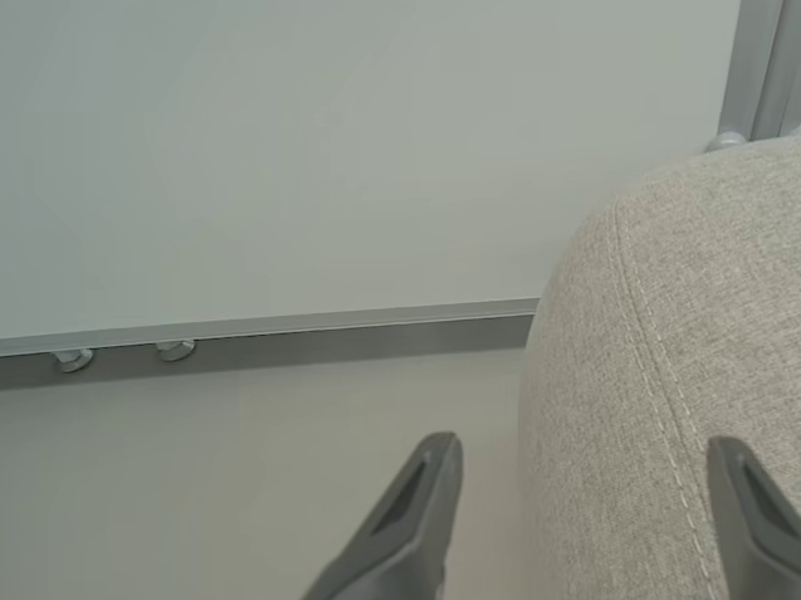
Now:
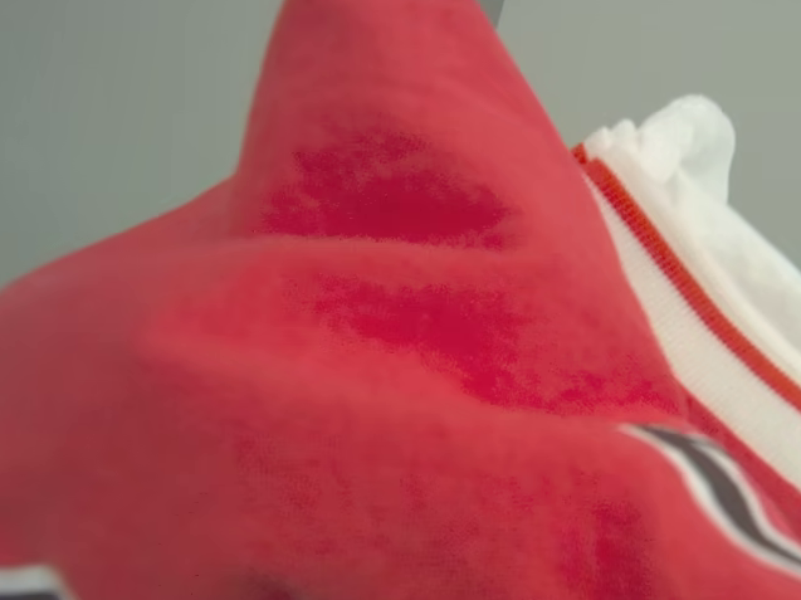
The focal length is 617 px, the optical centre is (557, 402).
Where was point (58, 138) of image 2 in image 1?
[521, 113]
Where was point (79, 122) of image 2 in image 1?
[535, 96]
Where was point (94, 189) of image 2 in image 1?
[541, 148]
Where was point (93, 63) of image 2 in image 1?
[547, 47]
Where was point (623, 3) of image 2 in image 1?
out of view
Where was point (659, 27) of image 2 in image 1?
out of view
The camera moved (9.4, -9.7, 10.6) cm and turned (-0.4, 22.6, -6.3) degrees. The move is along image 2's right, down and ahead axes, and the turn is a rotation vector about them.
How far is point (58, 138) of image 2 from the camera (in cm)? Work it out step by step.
In image 1: (521, 113)
Lens distortion: too large to triangulate
Depth by eye ≈ 34.0 cm
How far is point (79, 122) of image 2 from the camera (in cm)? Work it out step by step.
In image 1: (535, 96)
Lens distortion: too large to triangulate
Depth by eye ≈ 33.7 cm
